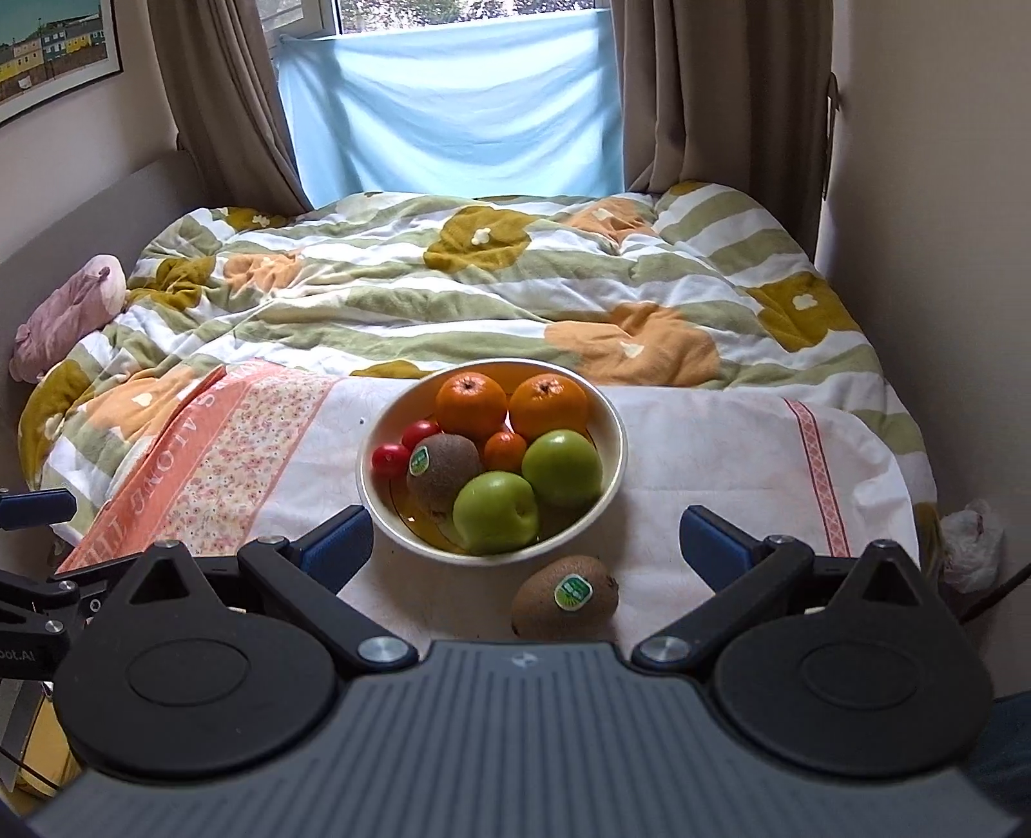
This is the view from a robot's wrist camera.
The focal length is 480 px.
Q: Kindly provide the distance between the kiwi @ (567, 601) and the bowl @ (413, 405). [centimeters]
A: 21.8 centimeters
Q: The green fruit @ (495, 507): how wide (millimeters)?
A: 54 millimeters
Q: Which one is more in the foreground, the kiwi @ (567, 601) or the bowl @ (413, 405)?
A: the kiwi
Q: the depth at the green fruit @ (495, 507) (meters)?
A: 0.284 meters
